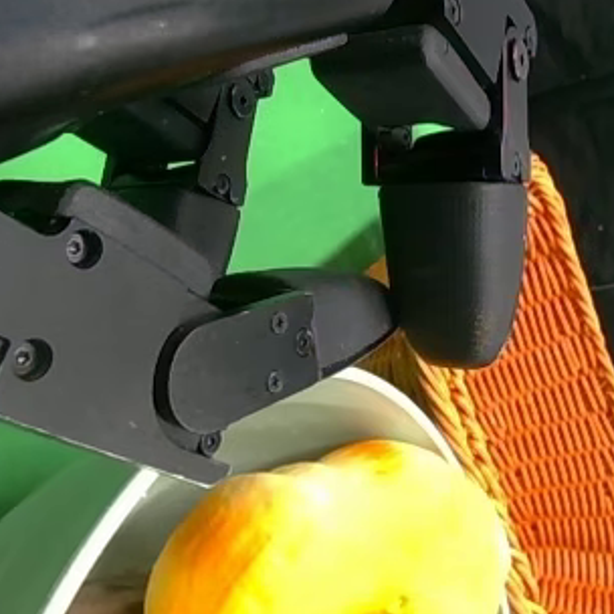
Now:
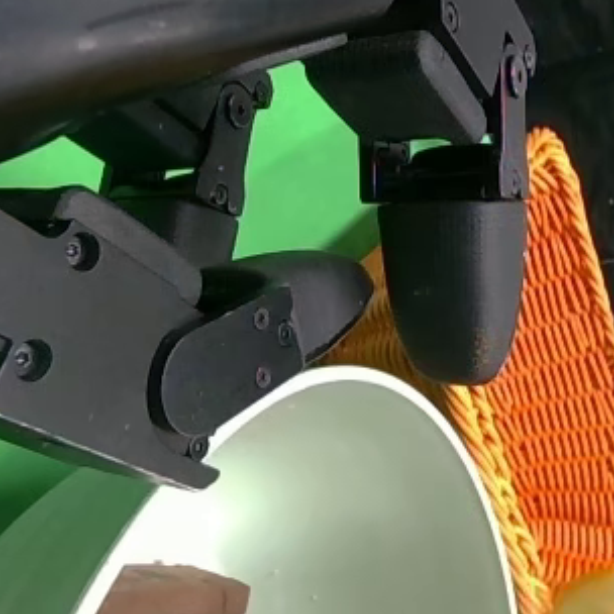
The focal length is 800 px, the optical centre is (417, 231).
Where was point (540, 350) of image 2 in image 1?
[532, 373]
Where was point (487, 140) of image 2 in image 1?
moved
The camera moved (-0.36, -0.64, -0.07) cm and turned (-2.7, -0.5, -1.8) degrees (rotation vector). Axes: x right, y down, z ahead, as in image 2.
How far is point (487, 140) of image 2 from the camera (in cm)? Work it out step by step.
In image 1: it moved, so can't triangulate
Estimated depth ≈ 15.0 cm
